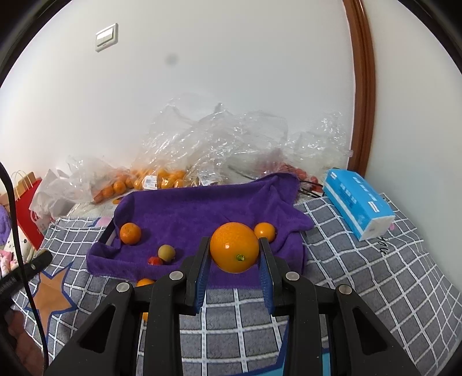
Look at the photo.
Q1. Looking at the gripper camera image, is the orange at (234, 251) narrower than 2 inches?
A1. Yes

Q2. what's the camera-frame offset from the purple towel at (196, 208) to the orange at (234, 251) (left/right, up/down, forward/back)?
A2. Right by 3.1 inches, down by 0.3 inches, back by 10.4 inches

